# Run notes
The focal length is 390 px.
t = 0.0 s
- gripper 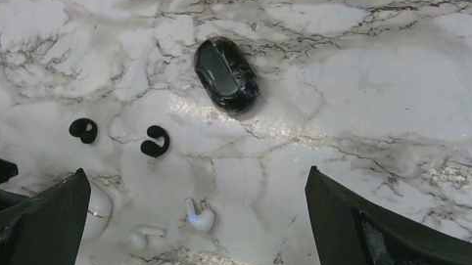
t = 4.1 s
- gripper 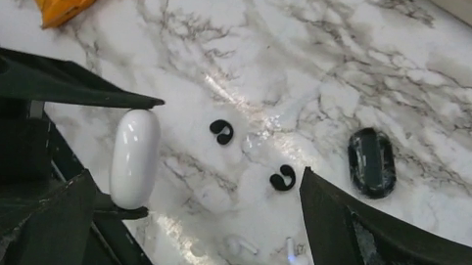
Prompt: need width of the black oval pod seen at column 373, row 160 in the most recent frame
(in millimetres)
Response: 39 millimeters

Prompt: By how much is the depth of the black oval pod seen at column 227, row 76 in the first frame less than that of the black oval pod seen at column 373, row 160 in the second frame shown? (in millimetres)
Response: 56 millimeters

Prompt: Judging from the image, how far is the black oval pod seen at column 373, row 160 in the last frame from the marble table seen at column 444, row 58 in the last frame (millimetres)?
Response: 134 millimeters

